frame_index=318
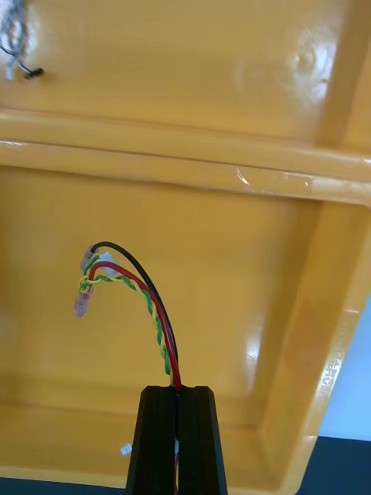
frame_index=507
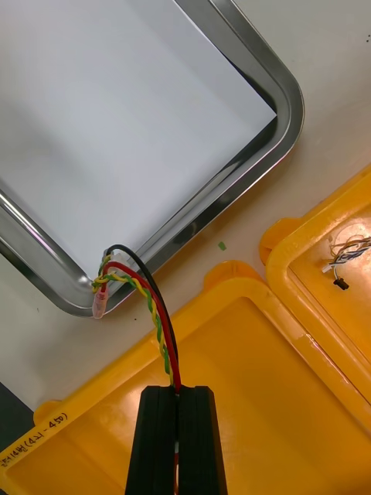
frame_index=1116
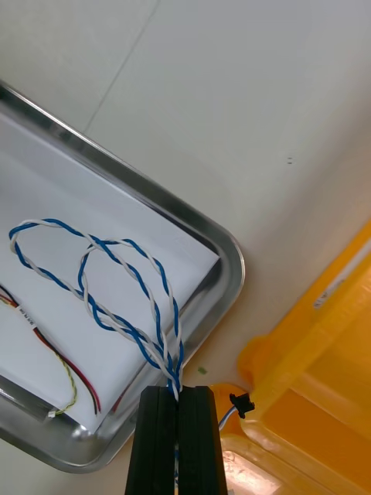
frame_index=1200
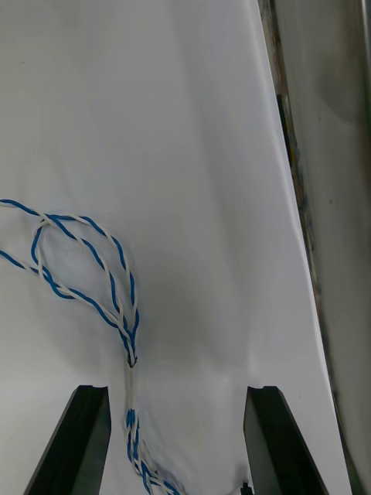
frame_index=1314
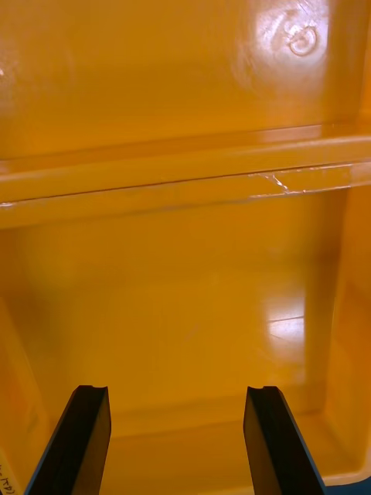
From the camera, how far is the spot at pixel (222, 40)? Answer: The depth is 20.5 centimeters.
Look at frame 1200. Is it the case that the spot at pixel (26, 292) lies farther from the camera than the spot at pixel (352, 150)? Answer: Yes
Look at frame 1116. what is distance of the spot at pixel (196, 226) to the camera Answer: It's roughly 21.0 centimeters from the lens.
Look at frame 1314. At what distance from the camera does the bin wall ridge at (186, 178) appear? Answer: Approximately 17.5 centimeters.
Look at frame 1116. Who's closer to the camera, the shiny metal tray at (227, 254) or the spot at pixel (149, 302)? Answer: the shiny metal tray at (227, 254)
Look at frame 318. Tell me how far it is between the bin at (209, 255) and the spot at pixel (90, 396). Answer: Around 21.1 centimeters, point to point.
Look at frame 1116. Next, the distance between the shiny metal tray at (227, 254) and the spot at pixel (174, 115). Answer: 10.9 centimeters
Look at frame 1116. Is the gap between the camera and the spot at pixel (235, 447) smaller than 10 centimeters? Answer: No
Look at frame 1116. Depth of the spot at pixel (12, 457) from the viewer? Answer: The spot at pixel (12, 457) sits about 30.9 centimeters away.
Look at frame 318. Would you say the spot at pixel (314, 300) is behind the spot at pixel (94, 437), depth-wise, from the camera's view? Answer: No
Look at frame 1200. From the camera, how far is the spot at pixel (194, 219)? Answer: About 10.3 centimeters.
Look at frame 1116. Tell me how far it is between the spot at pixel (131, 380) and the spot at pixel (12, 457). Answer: It comes to 16.5 centimeters.
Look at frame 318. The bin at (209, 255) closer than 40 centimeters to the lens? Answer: Yes
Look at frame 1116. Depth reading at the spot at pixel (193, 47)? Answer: Approximately 21.1 centimeters.
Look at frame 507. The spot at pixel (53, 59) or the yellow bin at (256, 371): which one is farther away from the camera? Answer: The yellow bin at (256, 371), it's more distant.
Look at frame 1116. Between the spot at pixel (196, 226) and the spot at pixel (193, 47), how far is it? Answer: Looks like 12.5 centimeters.
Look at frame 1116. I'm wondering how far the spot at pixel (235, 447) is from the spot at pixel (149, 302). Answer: About 12.2 centimeters, straight-line.
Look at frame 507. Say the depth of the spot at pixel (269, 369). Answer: It's 30.0 centimeters away.
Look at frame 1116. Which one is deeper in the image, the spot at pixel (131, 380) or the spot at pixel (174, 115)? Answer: My answer is the spot at pixel (131, 380).
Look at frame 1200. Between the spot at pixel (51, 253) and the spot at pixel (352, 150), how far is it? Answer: About 9.6 centimeters, straight-line.
